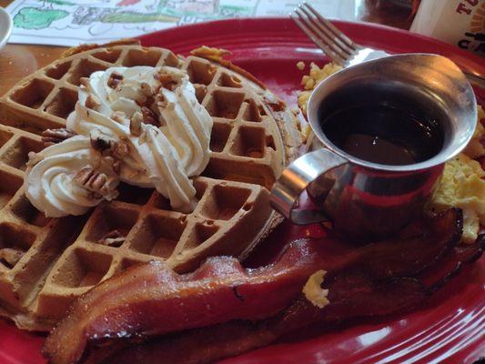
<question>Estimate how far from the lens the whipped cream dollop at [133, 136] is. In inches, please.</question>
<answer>12.6 in</answer>
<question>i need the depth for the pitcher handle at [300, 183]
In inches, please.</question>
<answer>10.7 in</answer>
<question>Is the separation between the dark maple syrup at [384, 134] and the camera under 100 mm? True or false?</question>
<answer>false</answer>
